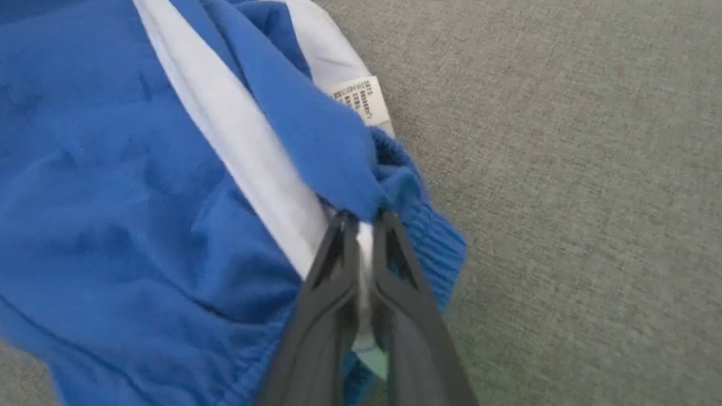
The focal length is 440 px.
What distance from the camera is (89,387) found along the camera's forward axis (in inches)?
4.09

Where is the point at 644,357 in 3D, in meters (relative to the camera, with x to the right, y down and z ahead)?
(0.076, 0.041, 0.118)

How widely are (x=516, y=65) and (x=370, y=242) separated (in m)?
0.127

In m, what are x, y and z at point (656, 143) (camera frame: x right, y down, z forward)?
(0.106, -0.021, 0.153)

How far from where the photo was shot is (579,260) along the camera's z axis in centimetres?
13.3

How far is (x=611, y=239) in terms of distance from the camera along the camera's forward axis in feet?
0.445

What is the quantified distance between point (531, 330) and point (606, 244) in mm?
38

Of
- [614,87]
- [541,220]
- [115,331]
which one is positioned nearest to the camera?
[115,331]

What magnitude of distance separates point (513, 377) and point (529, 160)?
0.073 metres

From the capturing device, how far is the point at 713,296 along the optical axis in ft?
0.407

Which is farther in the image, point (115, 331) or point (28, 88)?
point (28, 88)

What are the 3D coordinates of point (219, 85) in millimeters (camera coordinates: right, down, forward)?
(-46, -38, 139)

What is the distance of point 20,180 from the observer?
0.135 metres

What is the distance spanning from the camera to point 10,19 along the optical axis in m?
0.188

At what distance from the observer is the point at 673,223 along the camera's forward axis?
0.136 meters

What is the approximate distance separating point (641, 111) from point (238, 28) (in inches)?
6.03

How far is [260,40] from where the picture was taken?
0.148 metres

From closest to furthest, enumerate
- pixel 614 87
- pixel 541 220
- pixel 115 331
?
pixel 115 331 < pixel 541 220 < pixel 614 87

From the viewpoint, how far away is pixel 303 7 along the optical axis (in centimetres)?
18.9

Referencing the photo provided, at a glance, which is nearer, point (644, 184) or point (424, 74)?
point (644, 184)

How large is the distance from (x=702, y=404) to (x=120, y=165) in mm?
179
